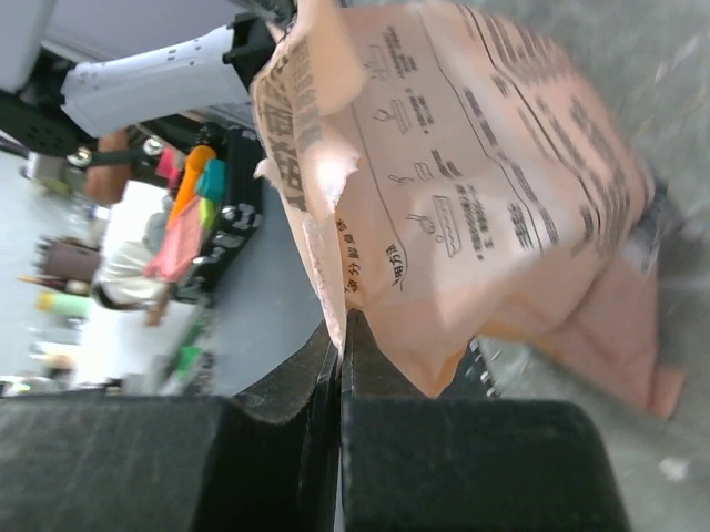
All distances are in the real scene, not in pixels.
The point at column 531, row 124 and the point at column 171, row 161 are 54.1 inches apart.
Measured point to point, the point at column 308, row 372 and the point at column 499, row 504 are 2.5 inches apart.
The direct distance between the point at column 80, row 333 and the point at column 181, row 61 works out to 93.6 inches.
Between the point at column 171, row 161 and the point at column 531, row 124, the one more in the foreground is the point at column 531, row 124.
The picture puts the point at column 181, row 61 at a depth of 16.7 inches.
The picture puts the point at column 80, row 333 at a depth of 90.9 inches.
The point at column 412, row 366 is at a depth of 6.1 inches.
